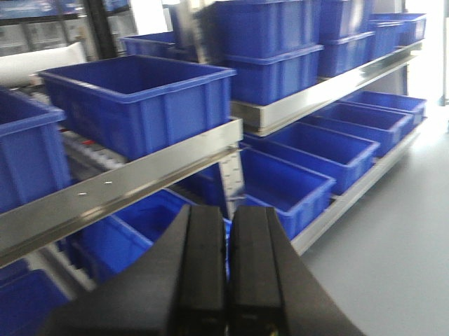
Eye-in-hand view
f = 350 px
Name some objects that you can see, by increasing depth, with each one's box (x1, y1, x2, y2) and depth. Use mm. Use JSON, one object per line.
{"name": "metal shelving rack", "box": [0, 42, 422, 266], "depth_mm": 594}
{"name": "blue plastic bin", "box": [0, 87, 70, 213], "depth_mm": 632}
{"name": "blue plastic bin", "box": [40, 56, 235, 160], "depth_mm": 785}
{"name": "blue plastic bin", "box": [67, 216, 153, 283], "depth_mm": 997}
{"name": "blue plastic bin", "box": [0, 270, 67, 336], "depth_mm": 1014}
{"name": "blue plastic bin", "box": [215, 0, 320, 58], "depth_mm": 1056}
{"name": "blue plastic bin", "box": [227, 45, 323, 105], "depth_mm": 1136}
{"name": "blue plastic bin", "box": [319, 0, 373, 43], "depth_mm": 1335}
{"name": "blue plastic bin", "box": [115, 190, 194, 241], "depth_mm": 1371}
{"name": "blue plastic bin", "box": [318, 31, 374, 78], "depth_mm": 1395}
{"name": "blue plastic bin", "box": [241, 149, 335, 239], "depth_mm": 1598}
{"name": "blue plastic bin", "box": [367, 20, 403, 60], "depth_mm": 1751}
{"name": "blue plastic bin", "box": [264, 122, 379, 194], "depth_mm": 1883}
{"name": "blue plastic bin", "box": [342, 91, 427, 126], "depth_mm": 2191}
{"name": "blue plastic bin", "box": [302, 104, 413, 157], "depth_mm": 2200}

